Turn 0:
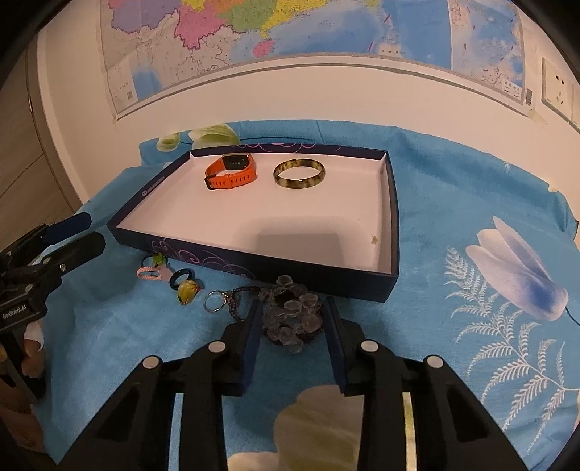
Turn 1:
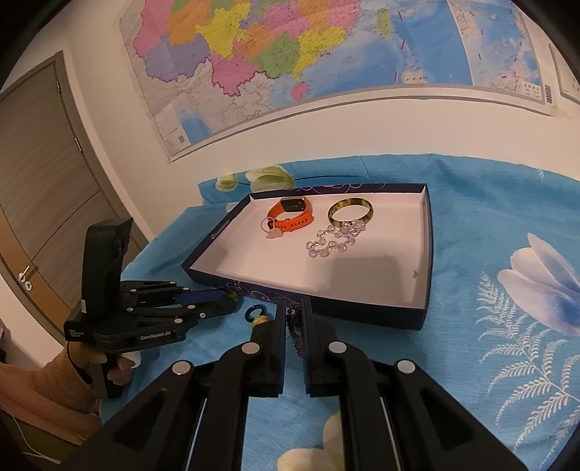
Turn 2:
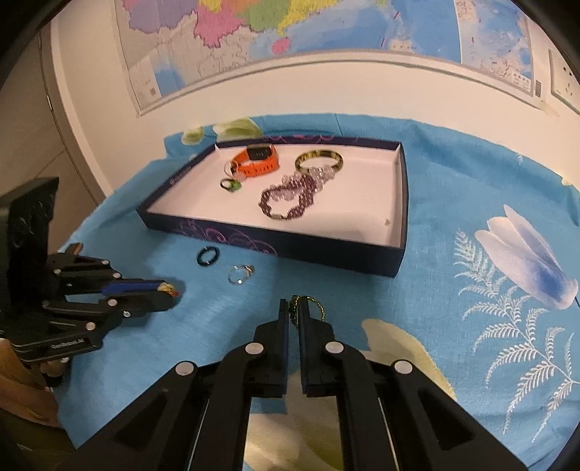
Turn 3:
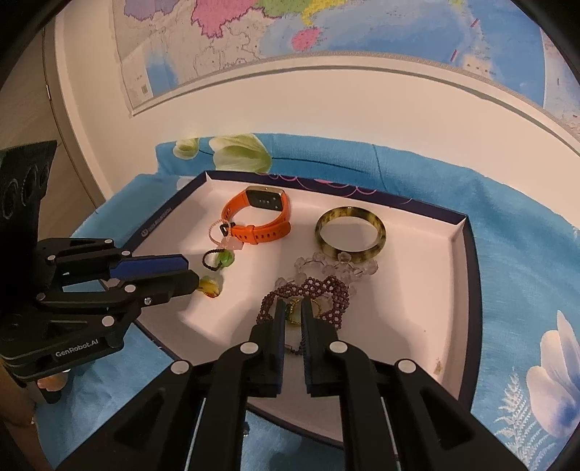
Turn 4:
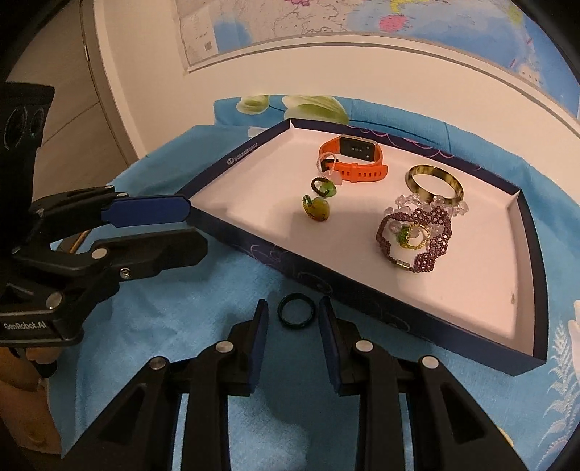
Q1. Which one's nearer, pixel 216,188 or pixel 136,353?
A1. Pixel 136,353.

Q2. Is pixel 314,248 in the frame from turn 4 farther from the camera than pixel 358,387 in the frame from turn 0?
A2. Yes.

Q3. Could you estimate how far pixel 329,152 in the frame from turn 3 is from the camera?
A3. 0.244 m.

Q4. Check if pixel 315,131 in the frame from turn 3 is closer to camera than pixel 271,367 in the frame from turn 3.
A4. No.

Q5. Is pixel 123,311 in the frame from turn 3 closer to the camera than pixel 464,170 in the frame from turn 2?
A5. Yes.

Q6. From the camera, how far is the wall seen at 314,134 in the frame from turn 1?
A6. 0.352 m.

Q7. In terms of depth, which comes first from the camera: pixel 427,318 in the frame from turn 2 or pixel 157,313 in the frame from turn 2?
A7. Pixel 427,318 in the frame from turn 2.

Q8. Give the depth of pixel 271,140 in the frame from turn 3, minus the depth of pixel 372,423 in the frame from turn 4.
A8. 0.233 m.

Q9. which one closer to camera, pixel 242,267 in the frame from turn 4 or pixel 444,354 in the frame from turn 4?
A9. Pixel 444,354 in the frame from turn 4.

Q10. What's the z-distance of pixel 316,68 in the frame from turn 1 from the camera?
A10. 0.260 m.

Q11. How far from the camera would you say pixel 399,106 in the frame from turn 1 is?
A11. 0.247 m.

